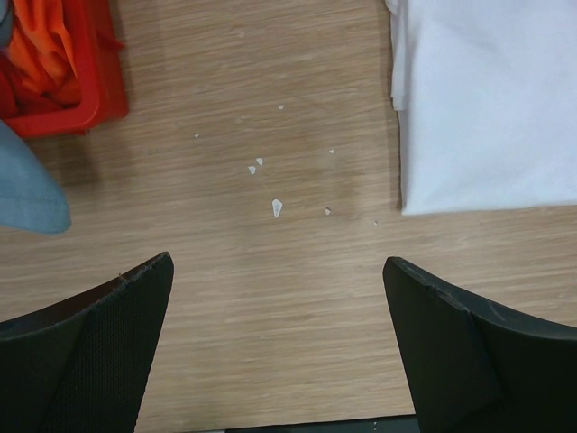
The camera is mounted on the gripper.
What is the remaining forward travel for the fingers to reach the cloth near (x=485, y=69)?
0.176m.

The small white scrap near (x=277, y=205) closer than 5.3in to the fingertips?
No.

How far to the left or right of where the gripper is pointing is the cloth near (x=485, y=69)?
0.155m to the right.

